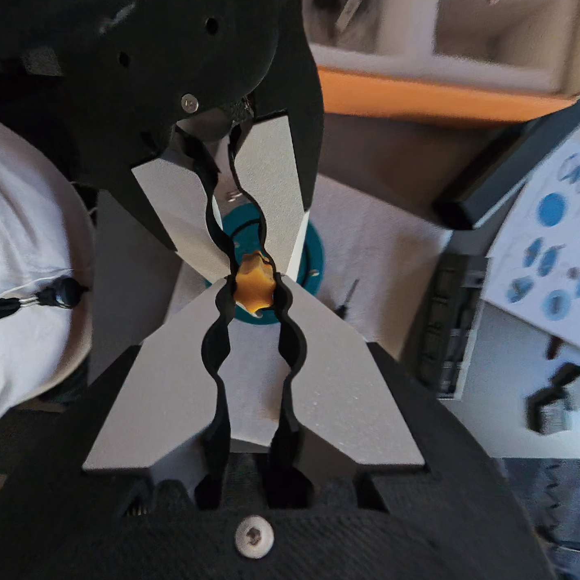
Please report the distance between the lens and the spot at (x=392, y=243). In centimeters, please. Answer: 39.1 centimeters
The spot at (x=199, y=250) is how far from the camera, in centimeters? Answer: 15.4 centimeters
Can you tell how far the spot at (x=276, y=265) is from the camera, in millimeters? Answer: 165 millimeters
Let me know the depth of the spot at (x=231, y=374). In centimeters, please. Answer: 36.6 centimeters
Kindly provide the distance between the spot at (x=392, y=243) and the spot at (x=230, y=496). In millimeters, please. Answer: 1184 millimeters
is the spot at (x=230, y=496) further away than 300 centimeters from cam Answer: no
